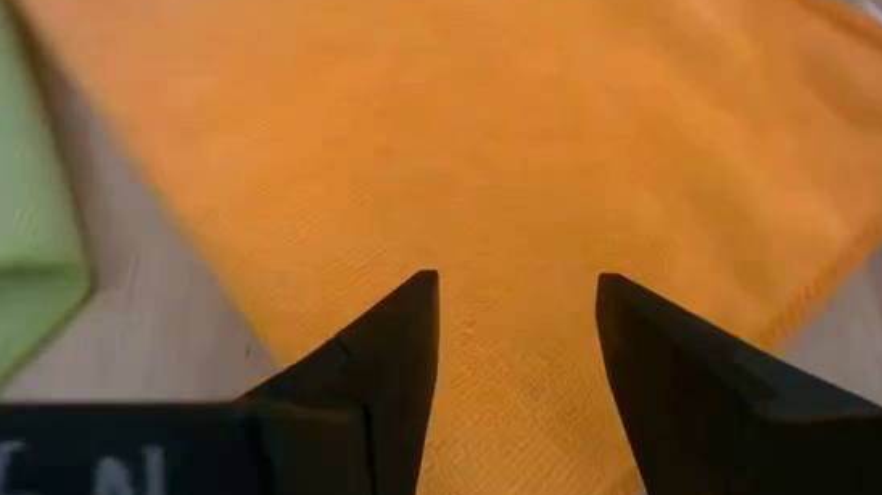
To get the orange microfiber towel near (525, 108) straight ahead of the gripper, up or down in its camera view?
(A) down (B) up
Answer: (B) up
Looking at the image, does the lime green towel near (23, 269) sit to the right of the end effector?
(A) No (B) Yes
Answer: (A) No
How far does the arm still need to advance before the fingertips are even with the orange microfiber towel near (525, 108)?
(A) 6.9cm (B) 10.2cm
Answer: (A) 6.9cm
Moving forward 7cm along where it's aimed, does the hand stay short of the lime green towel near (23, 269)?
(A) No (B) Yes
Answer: (A) No
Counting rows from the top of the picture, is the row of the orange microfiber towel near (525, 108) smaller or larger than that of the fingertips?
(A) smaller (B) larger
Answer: (A) smaller
